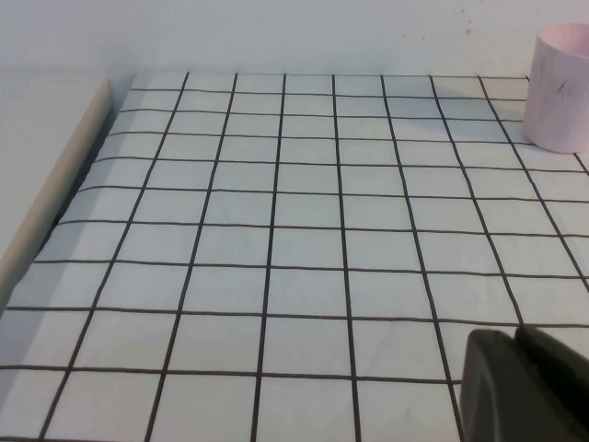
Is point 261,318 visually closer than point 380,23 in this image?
Yes

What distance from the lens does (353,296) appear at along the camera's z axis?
35.1 centimetres

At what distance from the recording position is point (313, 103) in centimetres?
55.0

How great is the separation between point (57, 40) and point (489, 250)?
0.471 m

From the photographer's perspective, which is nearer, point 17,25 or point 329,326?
point 329,326

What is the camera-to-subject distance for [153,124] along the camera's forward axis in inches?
20.24

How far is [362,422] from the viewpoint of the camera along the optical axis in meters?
0.284

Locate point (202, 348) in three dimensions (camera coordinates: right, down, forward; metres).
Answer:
(-0.054, 0.069, 0.318)

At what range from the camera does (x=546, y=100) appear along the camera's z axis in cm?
46.4

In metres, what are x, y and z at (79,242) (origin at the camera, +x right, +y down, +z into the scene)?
(-0.150, 0.011, 0.388)

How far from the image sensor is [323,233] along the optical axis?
398mm

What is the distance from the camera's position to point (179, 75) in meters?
0.594

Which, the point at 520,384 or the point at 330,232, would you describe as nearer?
the point at 520,384

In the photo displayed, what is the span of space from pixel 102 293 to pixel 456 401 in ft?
0.714

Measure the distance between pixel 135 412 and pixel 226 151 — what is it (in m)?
0.251

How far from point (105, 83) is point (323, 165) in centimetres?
26.5

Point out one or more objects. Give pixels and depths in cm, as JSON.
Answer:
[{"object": "pale raised ledge", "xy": [46, 184], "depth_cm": 43.6}, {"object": "cup", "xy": [561, 87], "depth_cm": 44.4}]

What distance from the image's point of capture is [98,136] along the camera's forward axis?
55.6cm
